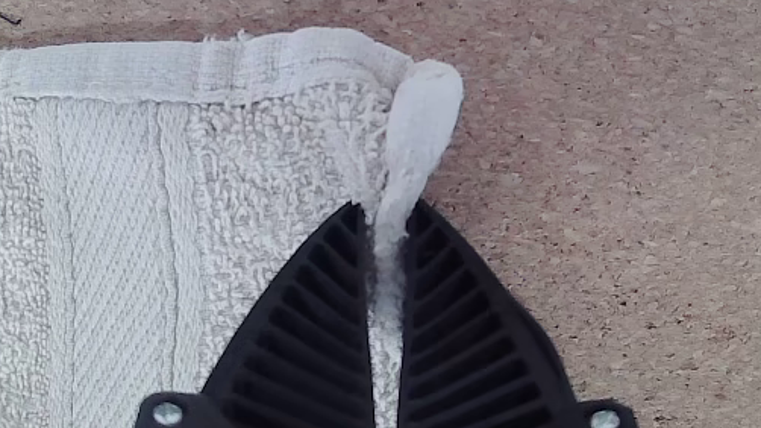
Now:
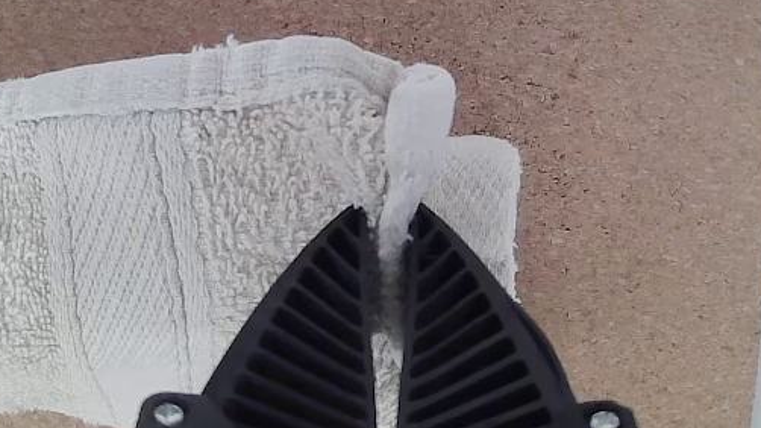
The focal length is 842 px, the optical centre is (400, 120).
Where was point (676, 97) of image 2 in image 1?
out of view
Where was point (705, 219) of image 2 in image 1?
out of view
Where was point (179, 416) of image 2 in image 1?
on the gripper
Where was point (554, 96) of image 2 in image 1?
[691, 427]
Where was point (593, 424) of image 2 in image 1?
on the gripper
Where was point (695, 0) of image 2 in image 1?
out of view
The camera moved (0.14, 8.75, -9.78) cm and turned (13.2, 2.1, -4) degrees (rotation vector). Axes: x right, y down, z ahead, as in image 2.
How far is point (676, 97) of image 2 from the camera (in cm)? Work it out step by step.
Match in image 1: out of view, so can't triangulate
Estimated depth ≈ 20.8 cm
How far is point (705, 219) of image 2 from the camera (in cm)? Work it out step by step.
Match in image 1: out of view, so can't triangulate
Estimated depth ≈ 20.0 cm
